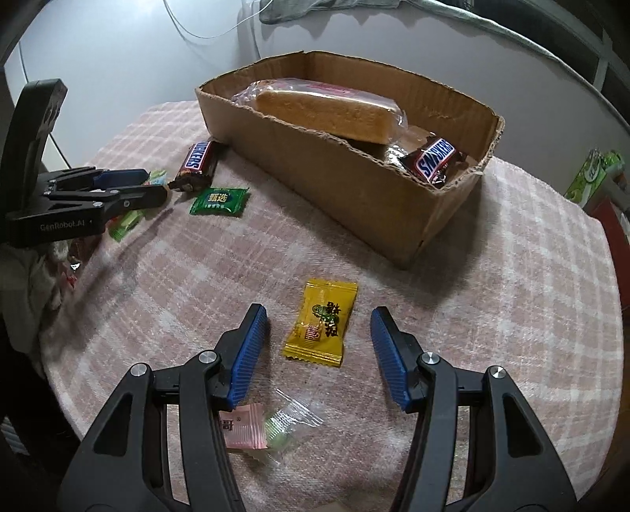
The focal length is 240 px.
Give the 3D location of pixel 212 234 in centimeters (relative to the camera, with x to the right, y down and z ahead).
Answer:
(-7.3, -1.0, 16.0)

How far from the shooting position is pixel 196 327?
12.2cm

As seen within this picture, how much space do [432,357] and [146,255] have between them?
190 millimetres

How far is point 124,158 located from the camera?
0.244 metres

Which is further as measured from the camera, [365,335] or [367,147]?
[367,147]

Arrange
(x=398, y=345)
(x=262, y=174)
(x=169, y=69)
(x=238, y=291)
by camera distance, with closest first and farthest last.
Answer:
(x=398, y=345)
(x=238, y=291)
(x=262, y=174)
(x=169, y=69)

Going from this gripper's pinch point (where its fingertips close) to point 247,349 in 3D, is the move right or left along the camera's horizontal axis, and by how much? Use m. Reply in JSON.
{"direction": "left", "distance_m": 0.027}

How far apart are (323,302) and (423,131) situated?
205 millimetres

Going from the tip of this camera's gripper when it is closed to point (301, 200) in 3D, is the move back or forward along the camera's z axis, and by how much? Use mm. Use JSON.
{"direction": "forward", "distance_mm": 44}

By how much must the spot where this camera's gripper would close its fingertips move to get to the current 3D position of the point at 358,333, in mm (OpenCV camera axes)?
(21, 7, -10)

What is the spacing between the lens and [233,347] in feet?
0.264

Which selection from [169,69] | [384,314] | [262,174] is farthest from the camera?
[169,69]

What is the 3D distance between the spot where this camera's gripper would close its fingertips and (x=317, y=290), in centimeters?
1.4

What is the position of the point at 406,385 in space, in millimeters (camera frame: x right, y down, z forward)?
(29, 44, 65)

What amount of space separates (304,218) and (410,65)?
1.930 ft

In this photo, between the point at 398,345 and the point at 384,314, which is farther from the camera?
the point at 384,314

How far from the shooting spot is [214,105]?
0.167 metres

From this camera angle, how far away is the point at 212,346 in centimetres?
11.6

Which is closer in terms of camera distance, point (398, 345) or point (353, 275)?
point (398, 345)

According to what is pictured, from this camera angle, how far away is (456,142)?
0.646 ft

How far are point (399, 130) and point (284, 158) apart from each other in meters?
0.086

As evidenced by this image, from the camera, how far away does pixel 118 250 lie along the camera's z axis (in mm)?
154

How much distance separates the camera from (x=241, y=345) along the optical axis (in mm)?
82

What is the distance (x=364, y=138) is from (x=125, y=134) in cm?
41.6

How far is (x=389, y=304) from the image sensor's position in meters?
0.128

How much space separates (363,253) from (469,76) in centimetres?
61.8

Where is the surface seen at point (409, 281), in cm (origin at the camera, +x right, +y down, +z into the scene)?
(5.5, 1.9, 13.5)
